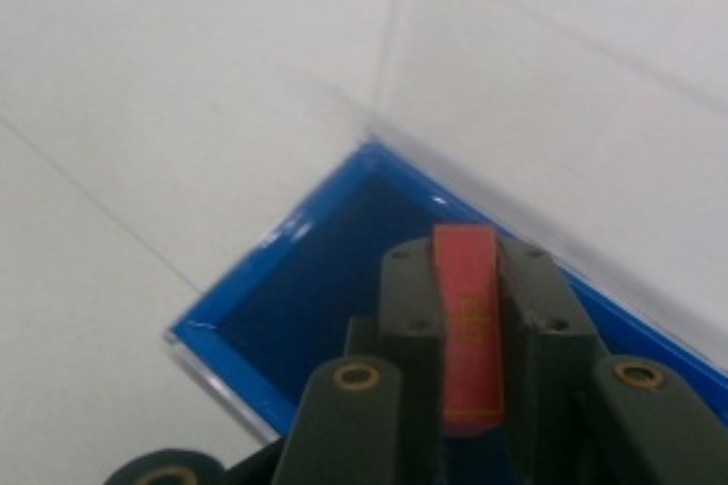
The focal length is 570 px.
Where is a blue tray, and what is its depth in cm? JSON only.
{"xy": [285, 301], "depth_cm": 15.8}
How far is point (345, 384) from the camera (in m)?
0.07
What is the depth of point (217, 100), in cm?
21.1
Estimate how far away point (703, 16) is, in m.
0.22
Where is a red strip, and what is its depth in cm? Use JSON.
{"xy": [468, 335], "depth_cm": 9.4}
